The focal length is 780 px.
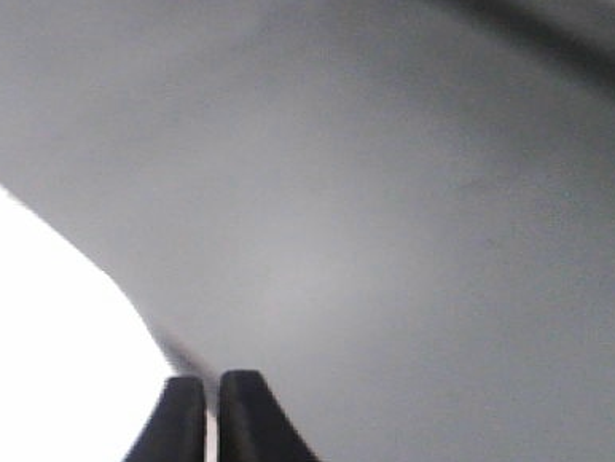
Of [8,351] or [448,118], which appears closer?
[8,351]

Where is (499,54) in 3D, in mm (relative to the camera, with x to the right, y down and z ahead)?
(540, -501, 2328)

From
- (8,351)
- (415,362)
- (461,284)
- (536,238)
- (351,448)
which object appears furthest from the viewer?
(536,238)

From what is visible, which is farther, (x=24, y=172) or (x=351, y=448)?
(x=24, y=172)

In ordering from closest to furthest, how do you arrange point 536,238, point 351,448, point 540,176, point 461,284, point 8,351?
1. point 8,351
2. point 351,448
3. point 461,284
4. point 536,238
5. point 540,176

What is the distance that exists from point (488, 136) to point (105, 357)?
5.656 feet

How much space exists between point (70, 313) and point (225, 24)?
1795mm

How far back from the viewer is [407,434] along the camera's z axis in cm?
139.2

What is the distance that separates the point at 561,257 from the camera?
70.54 inches

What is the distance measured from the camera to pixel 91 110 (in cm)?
178.6

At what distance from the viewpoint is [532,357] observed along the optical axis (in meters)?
1.577

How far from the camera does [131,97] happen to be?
6.068 ft

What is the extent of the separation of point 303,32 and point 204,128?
20.98 inches

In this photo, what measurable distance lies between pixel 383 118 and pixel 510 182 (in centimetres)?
33.9

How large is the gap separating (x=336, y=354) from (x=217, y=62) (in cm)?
90.4

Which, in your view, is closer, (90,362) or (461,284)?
(90,362)

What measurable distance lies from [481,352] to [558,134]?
80.1 centimetres

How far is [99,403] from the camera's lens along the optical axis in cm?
43.0

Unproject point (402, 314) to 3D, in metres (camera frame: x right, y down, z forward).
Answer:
(0.184, 0.164, 1.575)

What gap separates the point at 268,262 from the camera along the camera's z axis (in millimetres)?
1590

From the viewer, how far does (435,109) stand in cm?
208.0

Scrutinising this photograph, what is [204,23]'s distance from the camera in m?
2.133

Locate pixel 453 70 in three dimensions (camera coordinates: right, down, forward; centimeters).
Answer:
(39.5, -43.9, 222.5)
